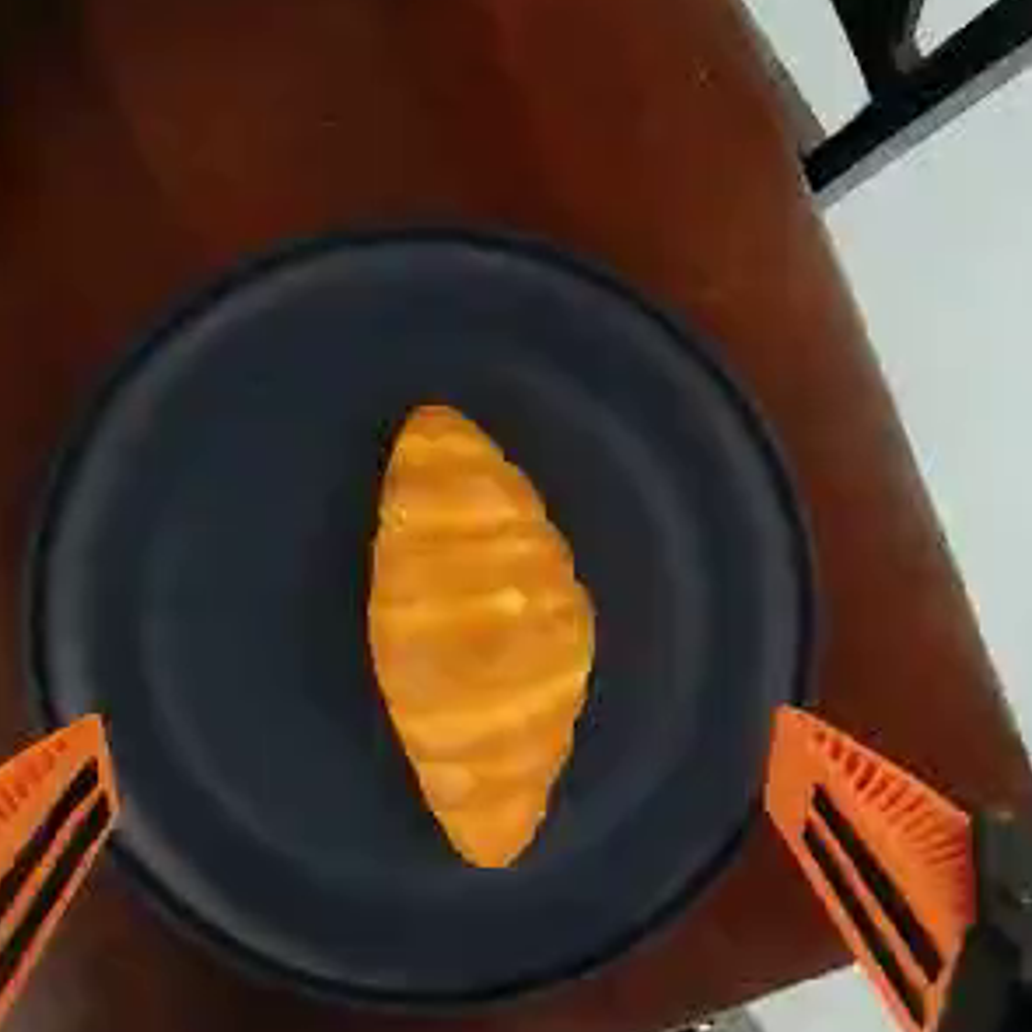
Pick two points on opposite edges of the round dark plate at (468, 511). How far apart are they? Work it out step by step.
Real span ≈ 25.7 cm
Opposite edges: (246, 957), (590, 269)
Span in the image = √((590 - 246)² + (957 - 269)²) = 769 px
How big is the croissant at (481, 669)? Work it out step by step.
Real span ≈ 13.6 cm
Opposite edges: (481, 432), (481, 865)
Span in the image = 865 - 432 = 433 px
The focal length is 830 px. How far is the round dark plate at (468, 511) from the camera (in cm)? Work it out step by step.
Depth = focal length × real span / span in the image = 830 × 25.7 / 769 = 27.7 cm
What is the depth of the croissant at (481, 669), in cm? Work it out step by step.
Depth = focal length × real span / span in the image = 830 × 13.6 / 433 = 26.1 cm
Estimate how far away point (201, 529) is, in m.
0.284
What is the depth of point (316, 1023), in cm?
30.2
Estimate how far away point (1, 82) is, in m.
0.277
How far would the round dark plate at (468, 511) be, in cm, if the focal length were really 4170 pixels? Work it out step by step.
Depth = focal length × real span / span in the image = 4170 × 25.7 / 769 = 139.4 cm
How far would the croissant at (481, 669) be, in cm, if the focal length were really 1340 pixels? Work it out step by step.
Depth = focal length × real span / span in the image = 1340 × 13.6 / 433 = 42.1 cm
